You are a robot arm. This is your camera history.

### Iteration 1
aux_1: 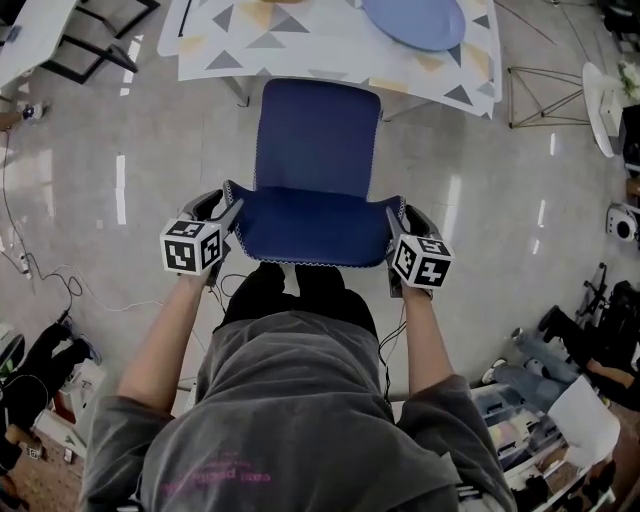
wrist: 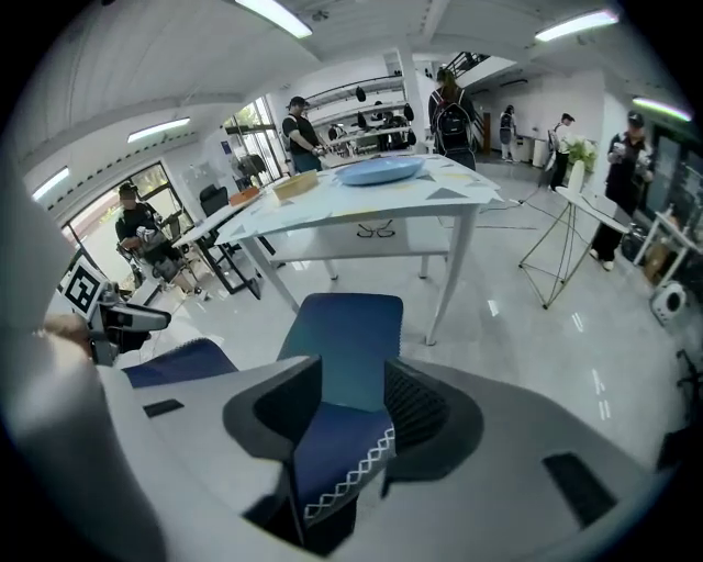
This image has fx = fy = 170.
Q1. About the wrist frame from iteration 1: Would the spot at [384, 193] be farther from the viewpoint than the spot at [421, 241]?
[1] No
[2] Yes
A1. [1]


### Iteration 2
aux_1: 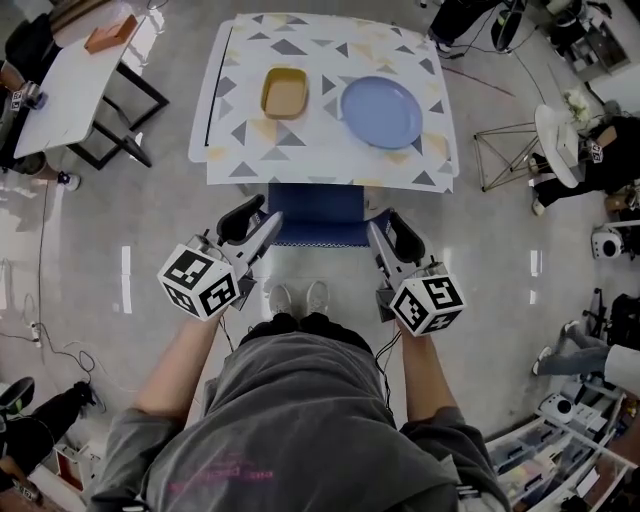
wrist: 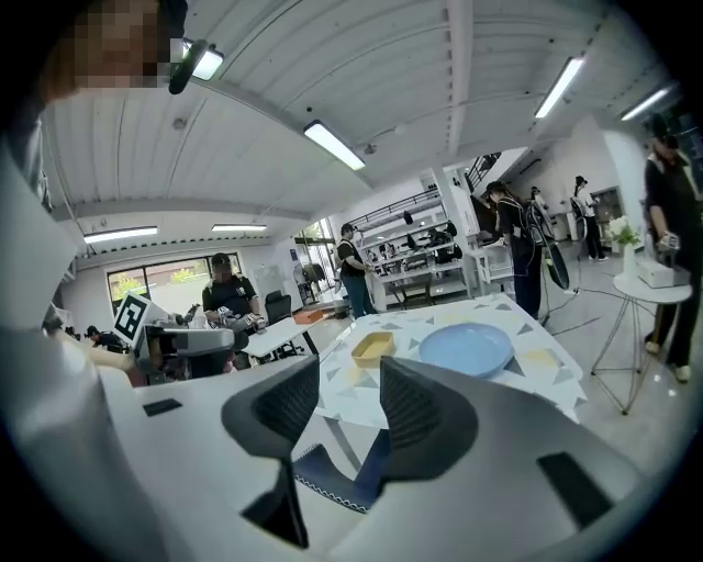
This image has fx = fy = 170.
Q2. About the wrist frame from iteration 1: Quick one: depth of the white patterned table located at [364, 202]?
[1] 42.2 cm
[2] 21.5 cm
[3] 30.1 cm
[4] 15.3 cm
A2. [3]

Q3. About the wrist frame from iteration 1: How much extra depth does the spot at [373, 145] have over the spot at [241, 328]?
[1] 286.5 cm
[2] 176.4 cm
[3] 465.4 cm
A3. [2]

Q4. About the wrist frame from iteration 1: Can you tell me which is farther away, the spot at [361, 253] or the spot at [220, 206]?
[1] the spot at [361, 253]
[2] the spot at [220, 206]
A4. [2]

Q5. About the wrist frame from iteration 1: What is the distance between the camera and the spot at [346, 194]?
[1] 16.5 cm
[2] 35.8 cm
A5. [2]

